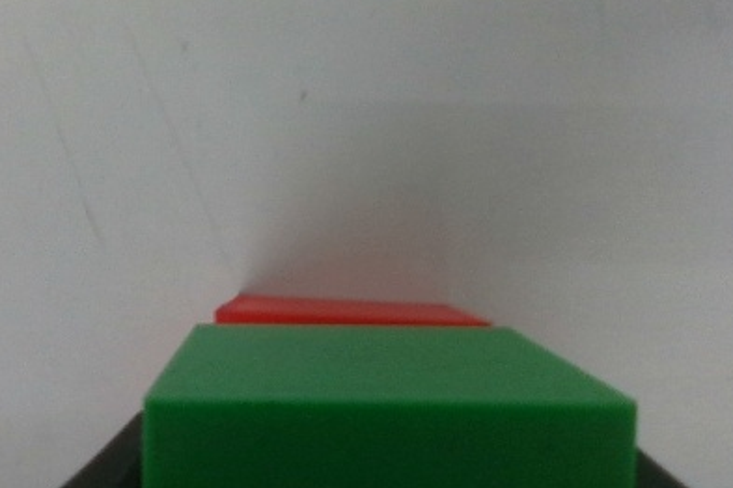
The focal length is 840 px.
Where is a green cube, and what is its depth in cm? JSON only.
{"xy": [388, 468], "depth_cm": 9.2}
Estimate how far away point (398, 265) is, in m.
0.198
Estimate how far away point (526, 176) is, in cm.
19.8
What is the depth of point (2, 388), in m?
0.198
